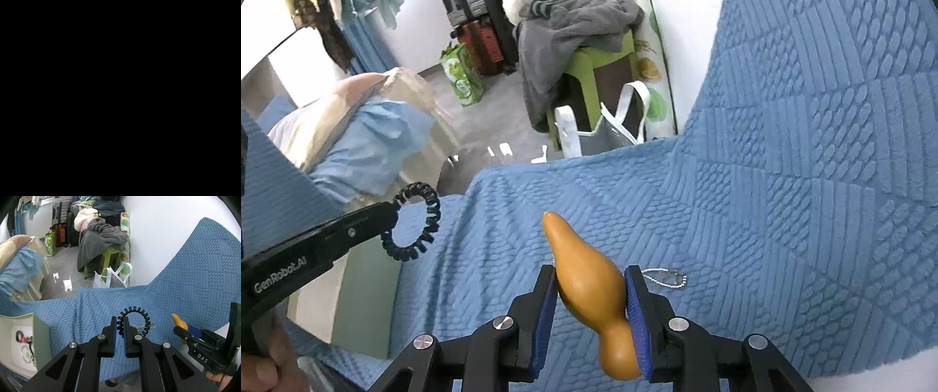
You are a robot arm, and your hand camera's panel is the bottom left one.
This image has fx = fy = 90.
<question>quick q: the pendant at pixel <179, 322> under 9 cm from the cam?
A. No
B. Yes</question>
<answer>A. No</answer>
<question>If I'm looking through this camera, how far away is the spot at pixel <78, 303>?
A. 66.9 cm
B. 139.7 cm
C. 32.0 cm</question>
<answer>C. 32.0 cm</answer>
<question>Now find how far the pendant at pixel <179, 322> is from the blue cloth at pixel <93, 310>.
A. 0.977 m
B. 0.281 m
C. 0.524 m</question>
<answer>B. 0.281 m</answer>
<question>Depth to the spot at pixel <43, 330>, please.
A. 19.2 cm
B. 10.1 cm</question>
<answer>A. 19.2 cm</answer>
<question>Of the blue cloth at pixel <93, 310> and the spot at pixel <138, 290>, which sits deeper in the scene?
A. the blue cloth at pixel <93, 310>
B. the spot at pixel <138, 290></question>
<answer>B. the spot at pixel <138, 290></answer>
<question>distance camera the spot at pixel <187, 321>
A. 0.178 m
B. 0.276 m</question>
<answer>B. 0.276 m</answer>
